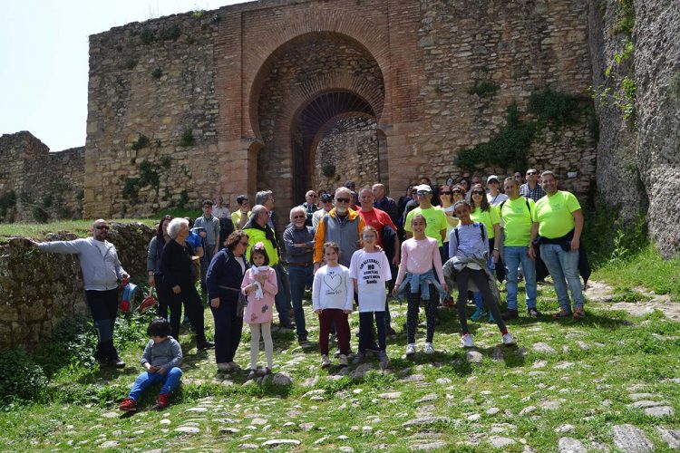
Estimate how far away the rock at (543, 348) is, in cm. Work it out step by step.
Edge pixels: (532, 347), (555, 349)
Actual size ≈ 22.6 cm
Apparent size = √((555 - 532)² + (349 - 347)²) = 23 px
Focal length ≈ 550 px
Depth = focal length · actual size / apparent size = 550 · 22.6 / 23 = 540.4 cm
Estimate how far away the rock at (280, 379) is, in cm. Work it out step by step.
Edge pixels: (272, 379), (292, 379)
Actual size ≈ 20.4 cm
Apparent size = 292 - 272 = 20 px
Depth = focal length · actual size / apparent size = 550 · 20.4 / 20 = 561.0 cm
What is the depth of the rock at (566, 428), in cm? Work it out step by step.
Edge pixels: (555, 428), (574, 428)
Actual size ≈ 12.5 cm
Apparent size = 574 - 555 = 19 px
Depth = focal length · actual size / apparent size = 550 · 12.5 / 19 = 361.8 cm
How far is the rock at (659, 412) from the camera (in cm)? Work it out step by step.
Edge pixels: (644, 412), (673, 410)
Actual size ≈ 18.9 cm
Apparent size = √((673 - 644)² + (412 - 410)²) = 29 px
Depth = focal length · actual size / apparent size = 550 · 18.9 / 29 = 358.4 cm
